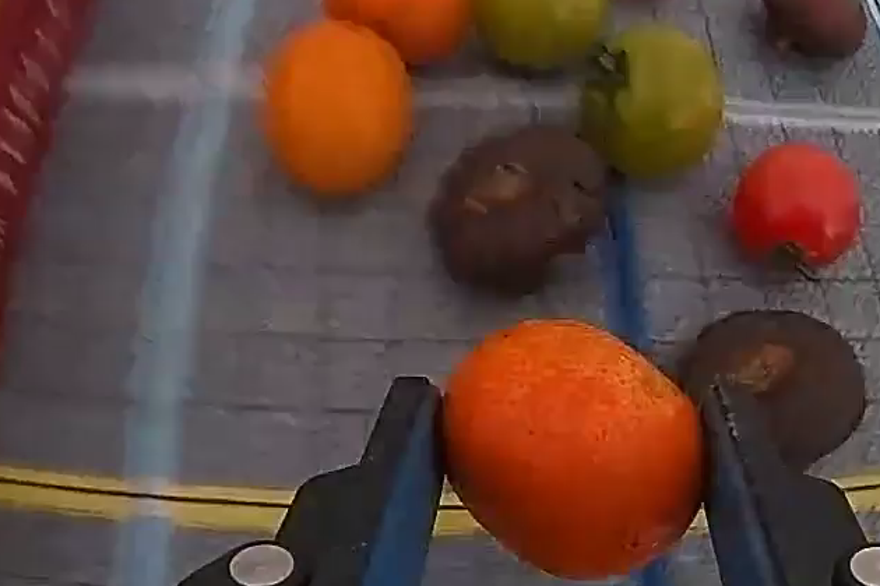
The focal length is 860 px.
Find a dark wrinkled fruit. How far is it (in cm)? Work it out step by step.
Position in the image: (520, 196)
Opposite edges: (445, 265), (588, 145)
Size in the image = sqrt((588 - 445)^2 + (265 - 145)^2) = 187 px
Real size ≈ 3.7 cm
Depth = focal length * real size / size in the image = 860 * 3.7 / 187 = 17.0 cm
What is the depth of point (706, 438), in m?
0.11
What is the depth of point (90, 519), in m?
0.13
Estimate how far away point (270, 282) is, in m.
0.17
